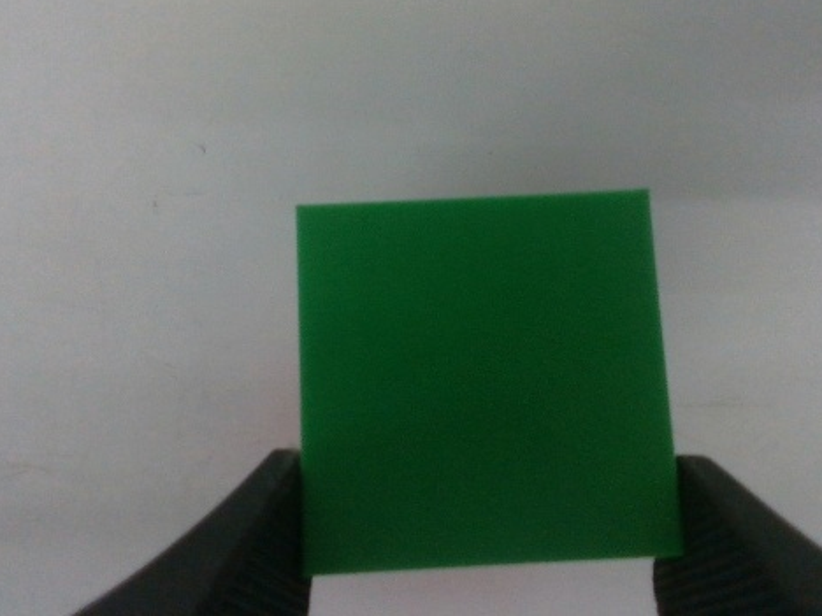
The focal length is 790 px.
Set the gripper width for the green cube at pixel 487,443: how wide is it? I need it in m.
around 0.049 meters
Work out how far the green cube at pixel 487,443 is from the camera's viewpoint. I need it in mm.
around 106 millimeters
